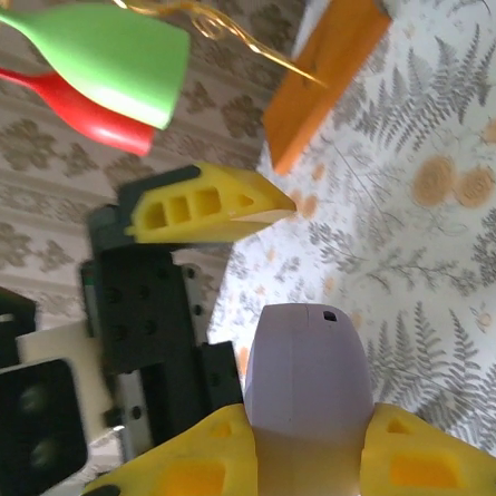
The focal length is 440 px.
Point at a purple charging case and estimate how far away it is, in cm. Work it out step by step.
Location: (308, 385)
Edges: (246, 410), (372, 399)
Apparent size = √((372 - 246)² + (410 - 399)²) = 126 px
True size ≈ 2.6 cm
Distance from the camera = focal length · true size / apparent size = 440 · 2.6 / 126 = 9.1 cm
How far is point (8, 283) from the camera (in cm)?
60.2
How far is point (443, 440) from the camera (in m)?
0.07
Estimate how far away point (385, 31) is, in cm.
42.4
